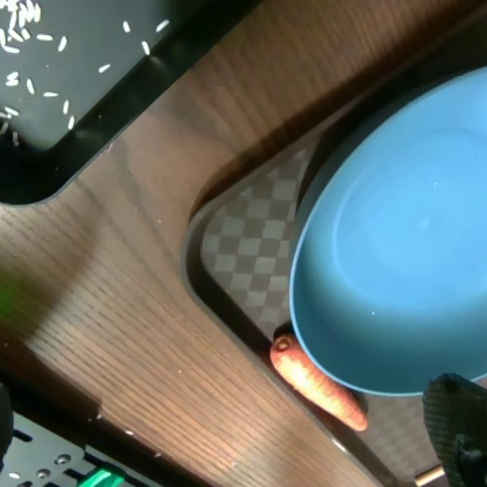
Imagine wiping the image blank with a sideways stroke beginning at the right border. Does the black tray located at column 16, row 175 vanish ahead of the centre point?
no
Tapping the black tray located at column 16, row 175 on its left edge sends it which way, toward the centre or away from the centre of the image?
toward the centre
